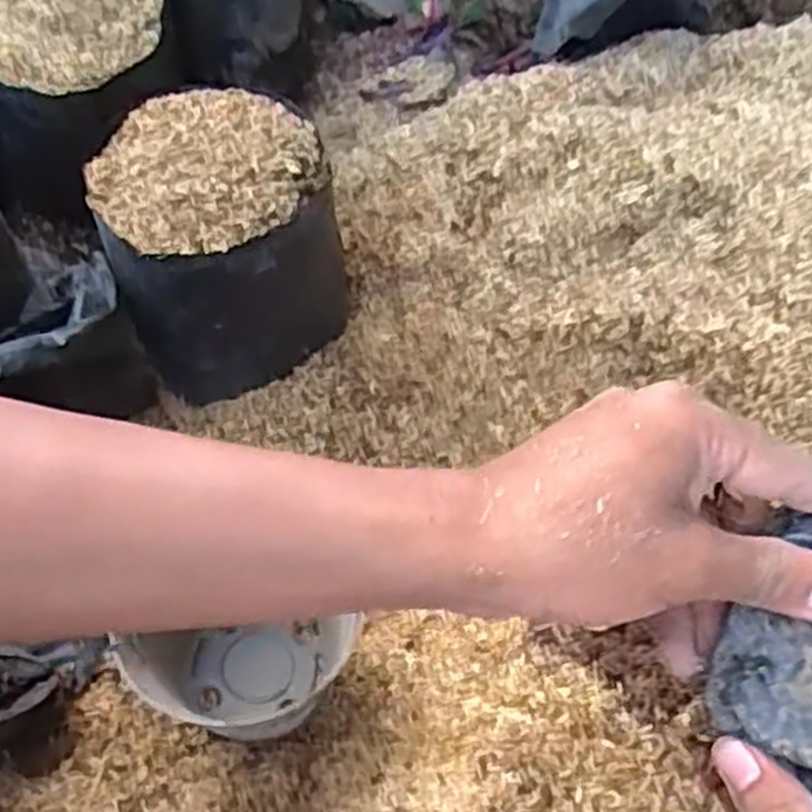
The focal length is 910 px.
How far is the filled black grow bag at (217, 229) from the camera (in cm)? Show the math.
Endpoints: (177, 92), (277, 381)
Real span ≈ 20.7 cm
Span in pixels = √((277 - 177)² + (381 - 92)²) = 306 px
Depth = focal length · real span / span in pixels = 910 · 20.7 / 306 = 61.6 cm
